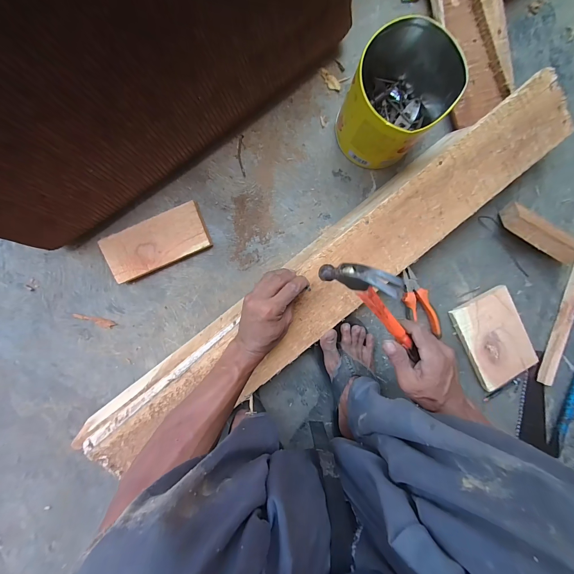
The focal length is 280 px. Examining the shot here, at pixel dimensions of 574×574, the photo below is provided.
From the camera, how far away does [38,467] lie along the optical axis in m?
0.544

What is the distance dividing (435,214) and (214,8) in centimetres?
43.2

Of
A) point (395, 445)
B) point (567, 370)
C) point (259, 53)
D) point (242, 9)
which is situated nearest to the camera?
point (395, 445)

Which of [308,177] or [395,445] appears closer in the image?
[395,445]

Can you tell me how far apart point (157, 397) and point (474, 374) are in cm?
60.4

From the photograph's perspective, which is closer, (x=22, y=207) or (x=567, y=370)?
(x=22, y=207)

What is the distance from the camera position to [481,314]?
537 mm

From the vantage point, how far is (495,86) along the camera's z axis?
479mm

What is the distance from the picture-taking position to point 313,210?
53.3 cm

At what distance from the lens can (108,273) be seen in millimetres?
527

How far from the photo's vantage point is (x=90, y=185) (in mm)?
447

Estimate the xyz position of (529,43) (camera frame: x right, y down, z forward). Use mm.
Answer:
(464, -464, 508)

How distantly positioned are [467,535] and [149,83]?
568 millimetres

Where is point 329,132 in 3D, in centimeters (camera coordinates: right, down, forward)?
(8.2, -29.4, 52.0)

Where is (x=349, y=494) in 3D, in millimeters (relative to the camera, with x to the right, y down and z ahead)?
(78, 252, 348)

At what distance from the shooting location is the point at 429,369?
35.5cm

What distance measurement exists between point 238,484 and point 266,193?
447mm

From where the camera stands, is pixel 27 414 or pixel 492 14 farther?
pixel 27 414

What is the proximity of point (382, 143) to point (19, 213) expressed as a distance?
0.556 meters

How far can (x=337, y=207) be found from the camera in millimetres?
534

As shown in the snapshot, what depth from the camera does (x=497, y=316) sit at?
539 mm

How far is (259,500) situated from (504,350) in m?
0.546

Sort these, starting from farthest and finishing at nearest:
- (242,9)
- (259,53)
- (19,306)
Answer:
(19,306), (259,53), (242,9)
